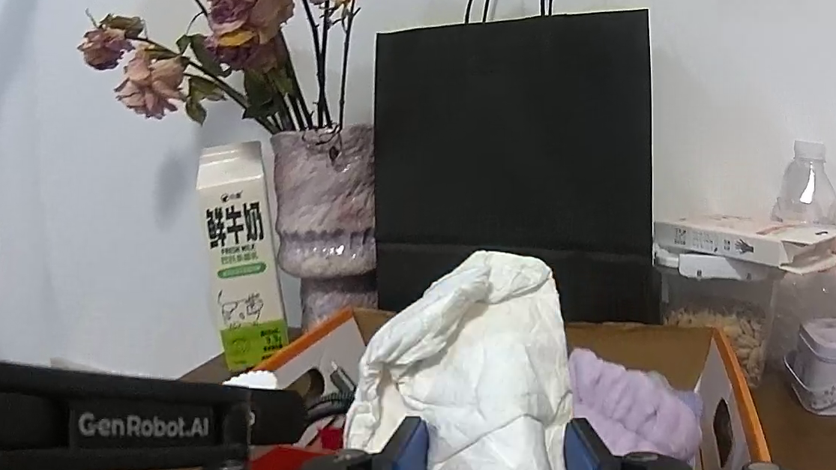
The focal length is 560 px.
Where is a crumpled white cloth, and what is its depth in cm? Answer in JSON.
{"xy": [488, 396], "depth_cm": 14.7}
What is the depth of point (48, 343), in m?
0.973
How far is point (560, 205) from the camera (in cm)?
45.5
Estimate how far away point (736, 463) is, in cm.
28.8
